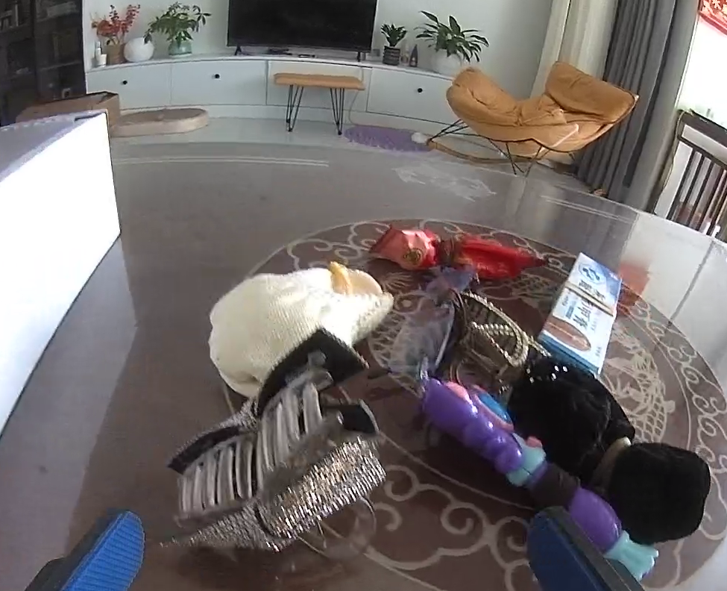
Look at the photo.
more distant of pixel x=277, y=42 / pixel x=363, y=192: Pixel x=277, y=42
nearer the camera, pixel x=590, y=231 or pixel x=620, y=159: Pixel x=590, y=231
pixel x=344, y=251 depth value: 34.1 cm
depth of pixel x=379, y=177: 48.5 cm
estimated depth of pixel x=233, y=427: 15.1 cm
